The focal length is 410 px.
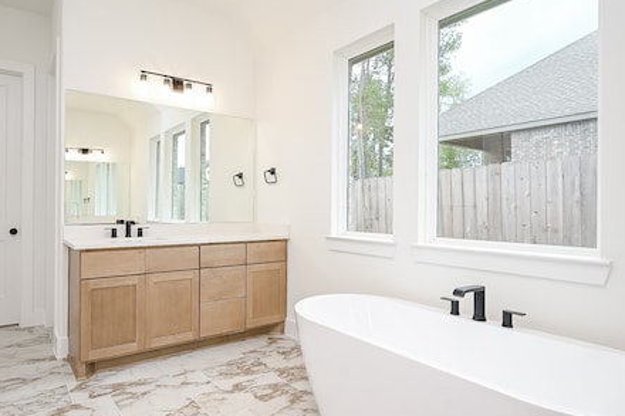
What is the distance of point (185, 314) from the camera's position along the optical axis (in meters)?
2.90

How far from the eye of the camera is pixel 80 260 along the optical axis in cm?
242

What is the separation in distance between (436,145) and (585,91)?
792 millimetres

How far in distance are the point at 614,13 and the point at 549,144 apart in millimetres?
598

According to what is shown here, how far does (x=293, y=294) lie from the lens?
3548 millimetres

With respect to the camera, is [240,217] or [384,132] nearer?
[384,132]

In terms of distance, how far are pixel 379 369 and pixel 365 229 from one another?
1598 millimetres

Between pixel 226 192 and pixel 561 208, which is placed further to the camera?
pixel 226 192

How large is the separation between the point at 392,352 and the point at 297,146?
2.29 meters

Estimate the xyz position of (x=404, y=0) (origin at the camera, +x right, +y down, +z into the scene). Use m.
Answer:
(0.58, -1.34, 2.74)

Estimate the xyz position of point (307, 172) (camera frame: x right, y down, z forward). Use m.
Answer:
(-0.06, -0.30, 3.44)

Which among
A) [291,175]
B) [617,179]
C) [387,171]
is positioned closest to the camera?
[617,179]

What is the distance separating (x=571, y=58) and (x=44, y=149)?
4.00m

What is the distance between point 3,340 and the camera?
10.0ft

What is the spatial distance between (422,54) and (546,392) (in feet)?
6.42

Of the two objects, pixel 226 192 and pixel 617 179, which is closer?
pixel 617 179

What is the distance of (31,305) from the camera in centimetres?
347

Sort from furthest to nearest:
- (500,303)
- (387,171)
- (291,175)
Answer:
(291,175) > (387,171) > (500,303)

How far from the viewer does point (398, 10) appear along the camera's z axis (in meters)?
2.78

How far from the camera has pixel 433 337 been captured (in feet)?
7.20

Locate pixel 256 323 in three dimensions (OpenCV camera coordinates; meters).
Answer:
(-0.48, 0.97, 3.35)

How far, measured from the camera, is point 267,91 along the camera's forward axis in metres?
3.86

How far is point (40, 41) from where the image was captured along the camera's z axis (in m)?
3.52
